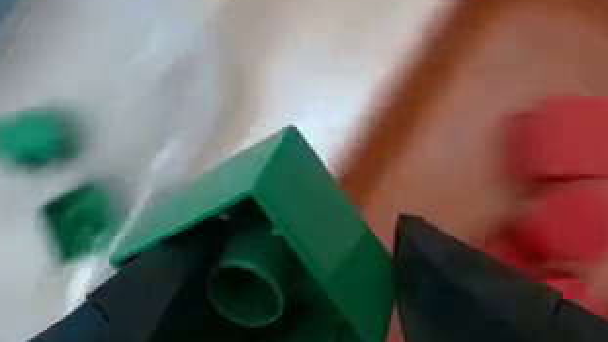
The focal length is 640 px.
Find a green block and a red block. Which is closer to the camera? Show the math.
Green block: at (302, 231), depth ≈ 8.7 cm
Red block: at (571, 135), depth ≈ 23.7 cm
Depths: 8.7 < 23.7
Closer: green block
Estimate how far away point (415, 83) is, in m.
0.27
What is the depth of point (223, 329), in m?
0.10
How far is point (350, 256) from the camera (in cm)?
9.4
